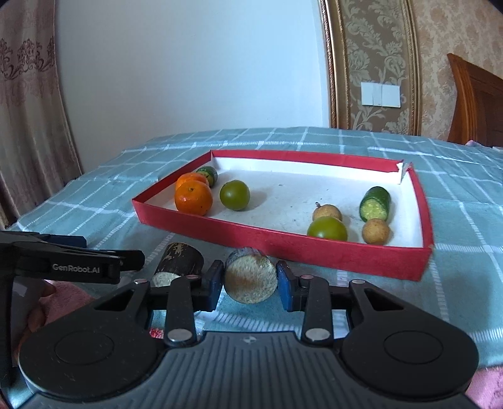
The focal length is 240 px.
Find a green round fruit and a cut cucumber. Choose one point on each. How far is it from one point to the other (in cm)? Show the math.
Green round fruit: at (234, 193), depth ≈ 25.7 cm
Cut cucumber: at (374, 206), depth ≈ 20.6 cm
Gap in the image plane ≈ 13.9 cm
Depth gap = 25.7 - 20.6 = 5.1 cm
Total distance = √(gap in the image plane² + depth gap²) = √(13.9² + 5.1²) = 14.8 cm
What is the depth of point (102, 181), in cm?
44.0
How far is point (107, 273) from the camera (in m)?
0.13
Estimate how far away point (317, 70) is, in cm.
75.7
